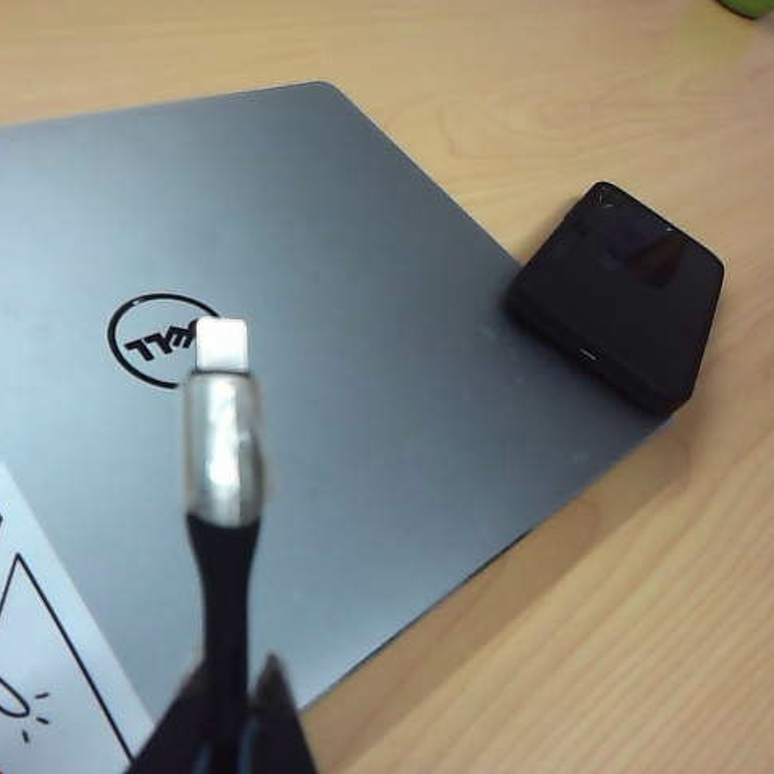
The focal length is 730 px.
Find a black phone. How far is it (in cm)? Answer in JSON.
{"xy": [621, 289], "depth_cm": 31.5}
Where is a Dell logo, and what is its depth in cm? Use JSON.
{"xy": [152, 329], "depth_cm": 23.6}
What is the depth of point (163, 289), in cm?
24.9
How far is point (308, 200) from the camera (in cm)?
30.3
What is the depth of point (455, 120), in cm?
42.2
